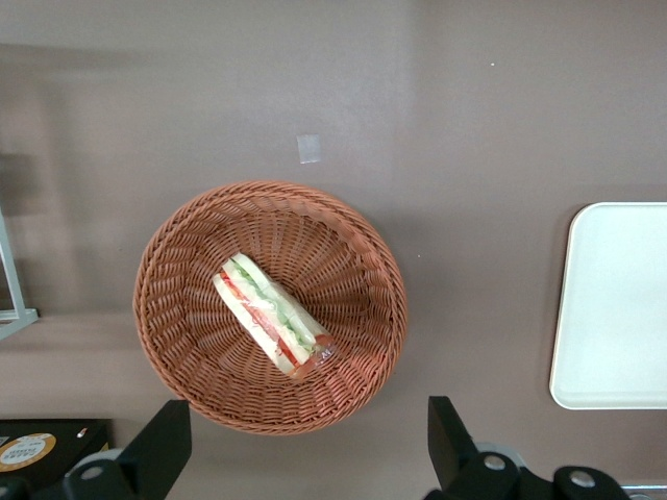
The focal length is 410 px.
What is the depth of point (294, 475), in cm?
55.0
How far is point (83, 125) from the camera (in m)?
0.446
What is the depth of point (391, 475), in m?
0.549
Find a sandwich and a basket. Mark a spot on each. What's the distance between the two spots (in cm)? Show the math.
Sandwich: at (273, 315), depth ≈ 39.6 cm
Basket: at (355, 251), depth ≈ 45.4 cm
Offset in the image plane ≈ 10.4 cm
Depth offset = 45.4 − 39.6 = 5.8 cm
Distance = √(offset in the image plane² + depth offset²) = √(10.4² + 5.8²) = 11.9 cm
